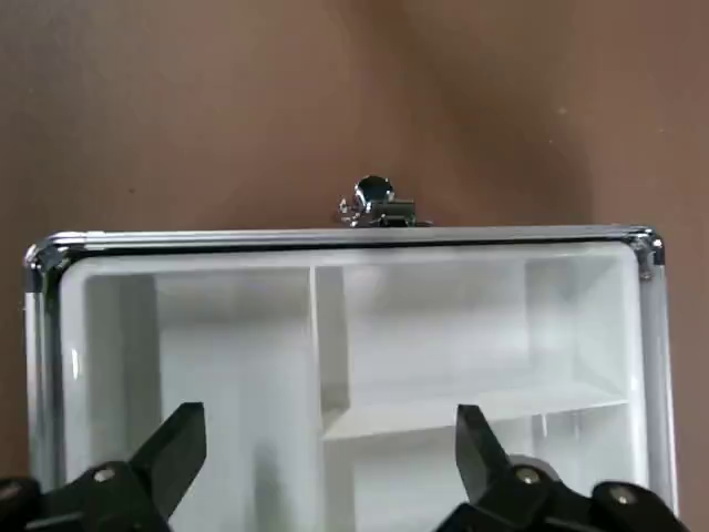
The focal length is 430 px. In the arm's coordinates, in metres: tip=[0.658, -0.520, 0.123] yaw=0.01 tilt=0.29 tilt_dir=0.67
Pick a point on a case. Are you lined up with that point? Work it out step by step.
Case: pixel (330, 348)
Where the gripper would land: (319, 387)
Error right in the image ≈ 0.006 m
Error up in the image ≈ 0.017 m
Image right, in the arm's axes = (cos(yaw), sin(yaw)) = (cos(0.01), sin(0.01)) = (1.000, 0.010)
Image up, in the arm's axes = (-sin(yaw), cos(yaw)) = (-0.010, 1.000)
Move = error right × image right + error up × image up = 0.006 × (1.000, 0.010) + 0.017 × (-0.010, 1.000) = (0.006, 0.017) m
New position = tip + move = (0.658, -0.520) + (0.006, 0.017) = (0.664, -0.503) m
Length of the move = √(0.006² + 0.017²) = 0.018 m
Lined up (within 0.02 m)? 0.018 < 0.02, so yes
